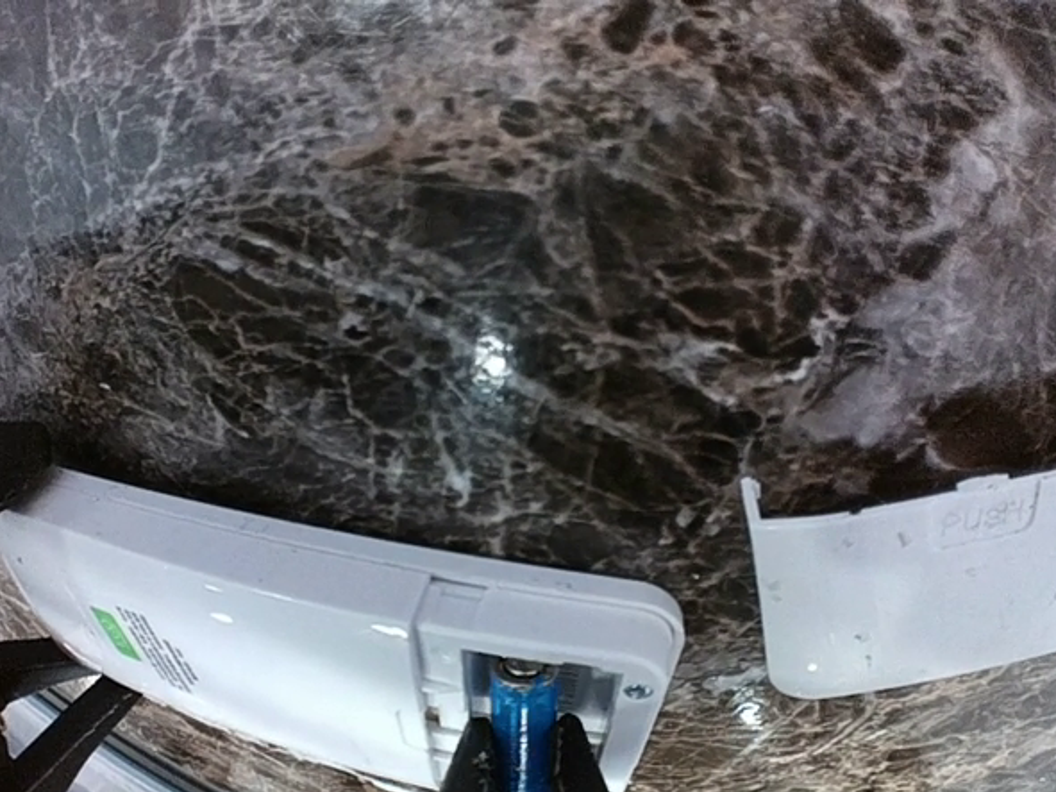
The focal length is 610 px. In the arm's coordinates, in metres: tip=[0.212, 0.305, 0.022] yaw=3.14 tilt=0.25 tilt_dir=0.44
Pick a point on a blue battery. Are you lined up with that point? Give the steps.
Blue battery: at (526, 696)
Where the gripper would land: (521, 741)
Offset right in the picture ~ 0.002 m
Offset up in the picture ~ 0.020 m
Picture right, in the arm's axes = (cos(yaw), sin(yaw)) = (cos(3.14), sin(3.14)) = (-1.000, 0.002)
Picture up, in the arm's axes = (-sin(yaw), cos(yaw)) = (-0.002, -1.000)
Move = offset right * picture right + offset up * picture up = 0.002 * (-1.000, 0.002) + 0.020 * (-0.002, -1.000) = (-0.002, -0.020) m
New position = tip + move = (0.212, 0.305) + (-0.002, -0.020) = (0.210, 0.285) m
Distance to move = sqrt((-0.002)**2 + (-0.020)**2) = 0.02010 m
Lined up (within 0.02 m)? 0.02010 >= 0.02, so no
